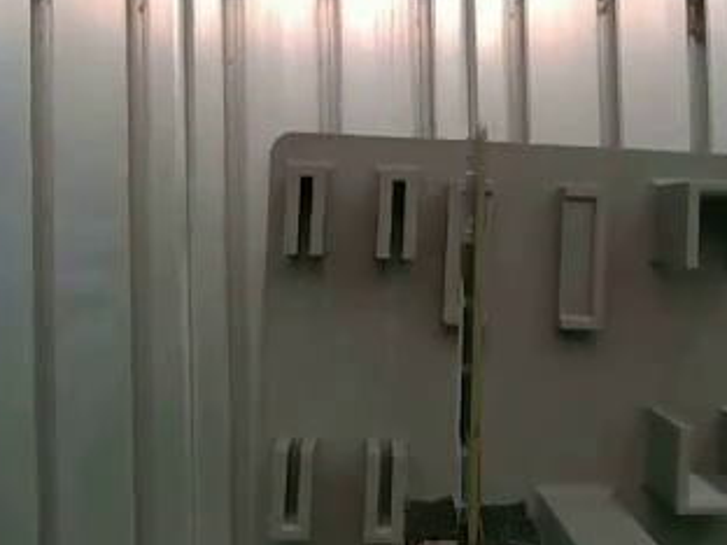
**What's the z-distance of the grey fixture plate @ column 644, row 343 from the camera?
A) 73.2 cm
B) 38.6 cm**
B) 38.6 cm

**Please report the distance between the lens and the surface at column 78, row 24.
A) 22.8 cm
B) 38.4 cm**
B) 38.4 cm

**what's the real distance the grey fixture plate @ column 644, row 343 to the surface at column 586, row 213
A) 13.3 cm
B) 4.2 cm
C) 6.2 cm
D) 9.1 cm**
C) 6.2 cm

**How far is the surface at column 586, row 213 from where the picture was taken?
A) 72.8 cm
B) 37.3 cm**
B) 37.3 cm

